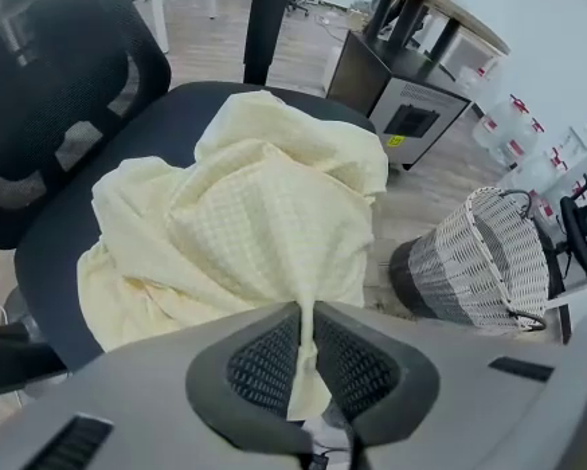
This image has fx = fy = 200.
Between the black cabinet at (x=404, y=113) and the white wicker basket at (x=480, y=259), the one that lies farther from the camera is the black cabinet.
